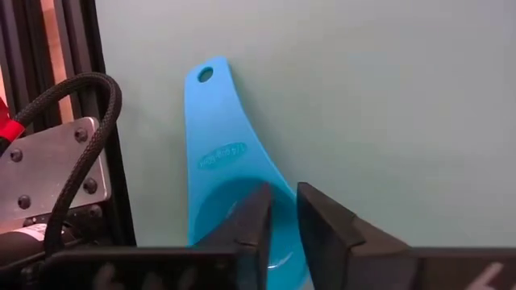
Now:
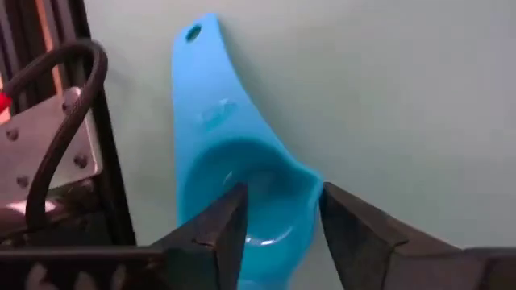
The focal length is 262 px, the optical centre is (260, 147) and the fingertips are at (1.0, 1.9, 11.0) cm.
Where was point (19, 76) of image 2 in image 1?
[33, 105]
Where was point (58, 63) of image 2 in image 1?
[70, 93]
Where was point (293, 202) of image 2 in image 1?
[290, 230]
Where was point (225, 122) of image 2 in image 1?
[237, 162]
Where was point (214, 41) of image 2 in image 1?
[225, 84]
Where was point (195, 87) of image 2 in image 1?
[208, 127]
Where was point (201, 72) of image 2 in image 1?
[214, 114]
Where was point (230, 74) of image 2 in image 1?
[242, 118]
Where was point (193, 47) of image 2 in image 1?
[206, 88]
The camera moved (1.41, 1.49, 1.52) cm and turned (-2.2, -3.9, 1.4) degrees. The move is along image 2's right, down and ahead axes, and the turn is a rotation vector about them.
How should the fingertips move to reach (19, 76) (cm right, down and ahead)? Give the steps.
In image 1: (33, 105)
Lens distortion: small
Without the rotation = (33, 105) rotated by (2.2, 3.9, -1.4) degrees = (60, 102)
Parallax in x = 60 - 19 = 41 px
Pixels from centre = 60 - 260 = -200 px
Depth = (focal length * move right - pixels from centre * move ahead) / parallax = (262 * 1.41 - (-200) * 1.52) / 41 = (369.42 - (-304)) / 41 = 673.42 / 41 = 16.4 cm
Right of the camera ≈ -15.3 cm
Down from the camera ≈ -4.5 cm
Offset = (right, down, depth) - fingertips = (-15.3, -4.5, 16.4) - (1.0, 1.9, 11.0) = (-16.3, -6.4, 5.4) cm
Between the fingers? no
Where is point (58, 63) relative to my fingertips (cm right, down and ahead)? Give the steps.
In image 1: (70, 93)
Lens distortion: small
Without the rotation = (70, 93) rotated by (2.2, 3.9, -1.4) degrees = (93, 89)
Parallax in x = 93 - 58 = 35 px
Pixels from centre = 93 - 260 = -167 px
Depth = (focal length * move right - pixels from centre * move ahead) / parallax = (262 * 1.41 - (-167) * 1.52) / 35 = (369.42 - (-253.84)) / 35 = 623.26 / 35 = 17.8 cm
Right of the camera ≈ -13.9 cm
Down from the camera ≈ -5.8 cm
Offset = (right, down, depth) - fingertips = (-13.9, -5.8, 17.8) - (1.0, 1.9, 11.0) = (-14.9, -7.7, 6.8) cm
Between the fingers? no
